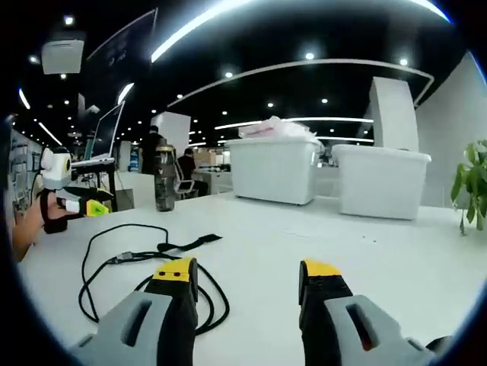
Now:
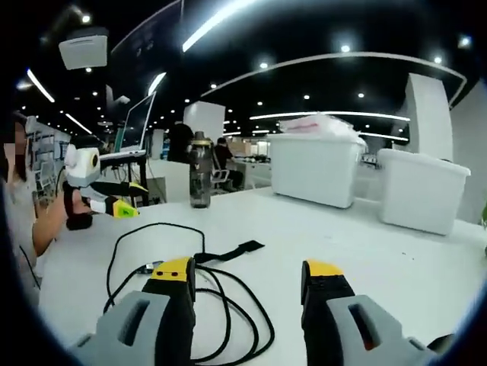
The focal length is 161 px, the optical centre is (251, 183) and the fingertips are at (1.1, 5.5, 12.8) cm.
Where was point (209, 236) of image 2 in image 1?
[172, 233]
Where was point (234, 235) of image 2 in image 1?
[196, 231]
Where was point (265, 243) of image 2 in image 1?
[223, 236]
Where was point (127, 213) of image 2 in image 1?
[99, 211]
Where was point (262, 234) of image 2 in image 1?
[222, 229]
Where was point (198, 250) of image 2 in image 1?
[161, 242]
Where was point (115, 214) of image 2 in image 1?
[88, 212]
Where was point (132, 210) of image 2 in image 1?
[103, 208]
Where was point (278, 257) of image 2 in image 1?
[238, 248]
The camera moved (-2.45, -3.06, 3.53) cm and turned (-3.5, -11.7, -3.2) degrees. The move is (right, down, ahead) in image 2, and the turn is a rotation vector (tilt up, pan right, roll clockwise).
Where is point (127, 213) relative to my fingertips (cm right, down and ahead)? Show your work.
Same point in image 1: (99, 211)
Lens distortion: too large to triangulate
Depth by eye ≈ 20.2 cm
Right of the camera ≈ -20.3 cm
Down from the camera ≈ 5.0 cm
From the fingertips = (right, down, depth) − fingertips = (-20.3, 5.0, 20.2) − (1.1, 5.5, 12.8) = (-21.4, -0.5, 7.4) cm
Would the fingertips close on that exact spot? no
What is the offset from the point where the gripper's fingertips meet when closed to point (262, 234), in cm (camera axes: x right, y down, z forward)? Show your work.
Same point in image 1: (222, 229)
Lens distortion: small
Corrected for the turn = (222, 229) rotated by (3.5, 11.7, 3.2) degrees = (253, 217)
Shift in y = 217 − 234 = -17 px
Pixels from centre = 217 − 183 = 34 px
Depth = (focal length × move down − pixels from centre × move ahead) ÷ shift = (161 × (-3.06) − 34 × 3.53) ÷ (-17) = (-492.66 − 120.02) ÷ (-17) = -612.68 ÷ (-17) = 36.0 cm
Right of the camera ≈ 2.6 cm
Down from the camera ≈ 11.9 cm
From the fingertips = (right, down, depth) − fingertips = (2.6, 11.9, 36.0) − (1.1, 5.5, 12.8) = (1.5, 6.4, 23.2) cm
Would the fingertips close on that exact spot? no
